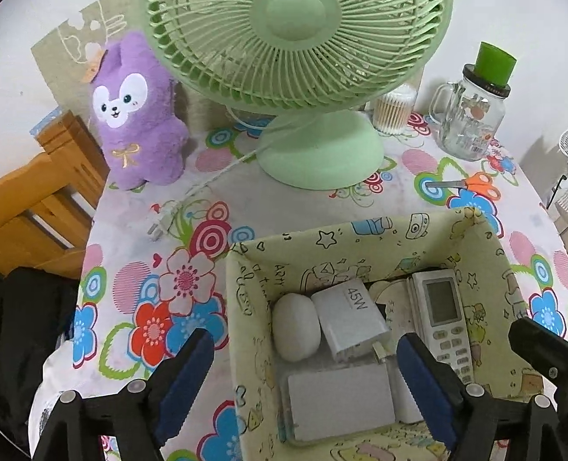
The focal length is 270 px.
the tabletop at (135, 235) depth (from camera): 308 mm.
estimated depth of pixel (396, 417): 147 mm.
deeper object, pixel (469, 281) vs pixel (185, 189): Pixel (185, 189).
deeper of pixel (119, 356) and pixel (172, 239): Pixel (172, 239).
